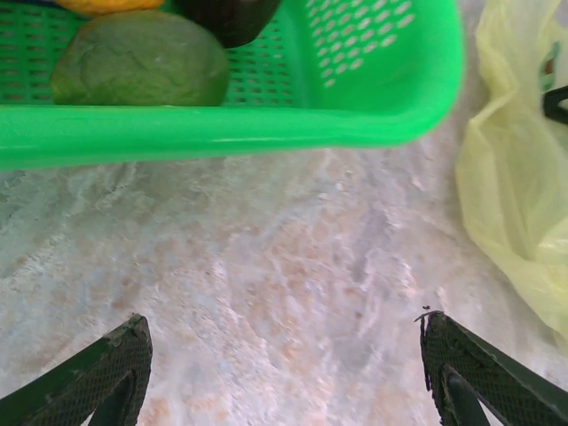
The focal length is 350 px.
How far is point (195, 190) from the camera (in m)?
0.204
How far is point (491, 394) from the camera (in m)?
0.066
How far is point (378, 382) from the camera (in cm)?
23.1
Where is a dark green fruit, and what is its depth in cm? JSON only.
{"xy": [142, 58], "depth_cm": 14.2}
